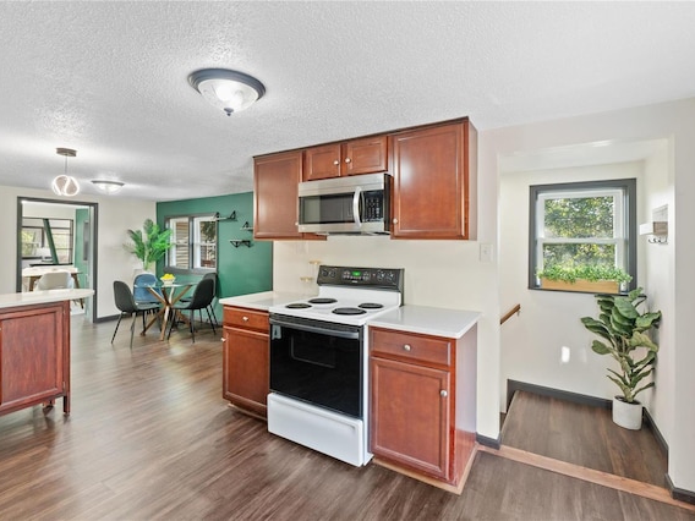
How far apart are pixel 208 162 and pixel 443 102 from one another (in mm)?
2366

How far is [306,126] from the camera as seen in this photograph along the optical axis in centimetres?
234

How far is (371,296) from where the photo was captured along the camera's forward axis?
2.72 metres

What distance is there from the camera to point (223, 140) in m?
2.68

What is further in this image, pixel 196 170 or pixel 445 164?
pixel 196 170

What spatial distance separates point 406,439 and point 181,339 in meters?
4.06

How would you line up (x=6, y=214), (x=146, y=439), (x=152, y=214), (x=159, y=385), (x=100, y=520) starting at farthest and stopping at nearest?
(x=152, y=214) > (x=6, y=214) > (x=159, y=385) > (x=146, y=439) > (x=100, y=520)

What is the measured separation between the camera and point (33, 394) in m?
2.67

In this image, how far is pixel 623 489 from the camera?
1.91 m

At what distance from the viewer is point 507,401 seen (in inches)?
129

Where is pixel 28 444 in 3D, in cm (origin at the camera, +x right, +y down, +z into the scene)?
(-211, 122, 239)

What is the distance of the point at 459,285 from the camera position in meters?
2.44

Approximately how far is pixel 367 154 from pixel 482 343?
5.00 ft

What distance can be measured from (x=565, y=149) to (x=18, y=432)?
420 centimetres

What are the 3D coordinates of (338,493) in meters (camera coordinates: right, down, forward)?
(-0.05, 1.27, 1.91)

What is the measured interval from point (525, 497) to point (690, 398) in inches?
39.6

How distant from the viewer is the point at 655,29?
124 cm

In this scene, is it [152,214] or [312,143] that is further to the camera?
[152,214]

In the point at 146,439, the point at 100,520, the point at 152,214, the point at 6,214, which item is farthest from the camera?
the point at 152,214

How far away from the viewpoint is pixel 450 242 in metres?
2.47

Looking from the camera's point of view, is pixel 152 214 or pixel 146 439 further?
pixel 152 214

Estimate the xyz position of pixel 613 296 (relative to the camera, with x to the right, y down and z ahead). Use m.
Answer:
(2.18, 0.29, 2.81)

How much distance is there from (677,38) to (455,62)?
0.80 metres
